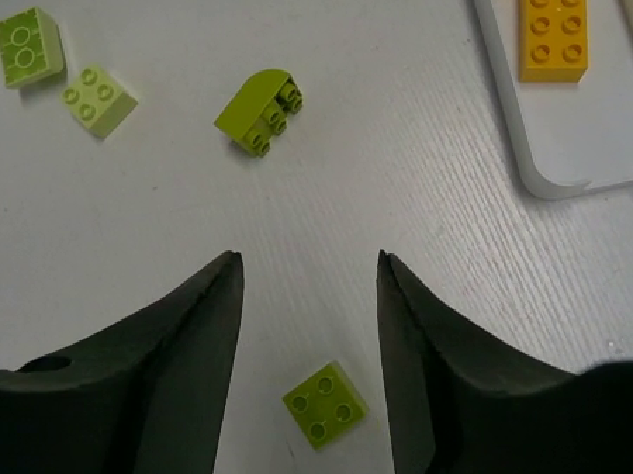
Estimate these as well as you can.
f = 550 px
In this shot, the vertical image direction of the lime green lego seen at (328, 402) with respect to the rounded green brick seen at (258, 111) is down.
The gripper lines up with the rounded green brick seen at (258, 111) by moving to the left.
